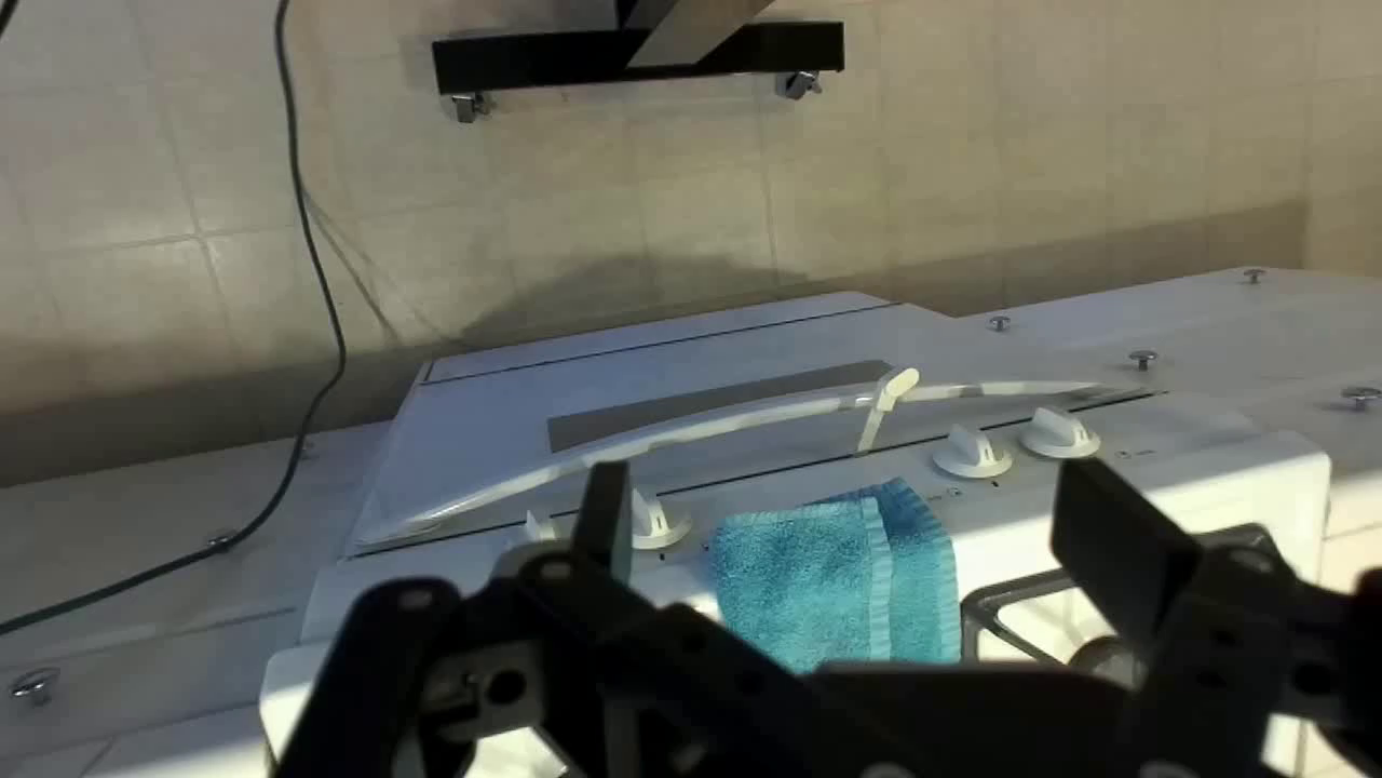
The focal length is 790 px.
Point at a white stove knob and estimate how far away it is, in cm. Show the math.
Position in the image: (966, 455)
Edges: (947, 439), (996, 474)
Size in pixels = √((996 - 947)² + (474 - 439)²) = 60 px
True size ≈ 4.6 cm
Distance = focal length · true size / size in pixels = 790 · 4.6 / 60 = 60.6 cm
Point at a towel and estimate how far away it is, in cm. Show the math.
Position in the image: (832, 568)
Edges: (717, 589), (954, 567)
Size in pixels = √((954 - 717)² + (589 - 567)²) = 238 px
True size ≈ 16.2 cm
Distance = focal length · true size / size in pixels = 790 · 16.2 / 238 = 53.8 cm
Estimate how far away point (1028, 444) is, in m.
0.622
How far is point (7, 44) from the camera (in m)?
1.148
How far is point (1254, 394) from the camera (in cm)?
82.2
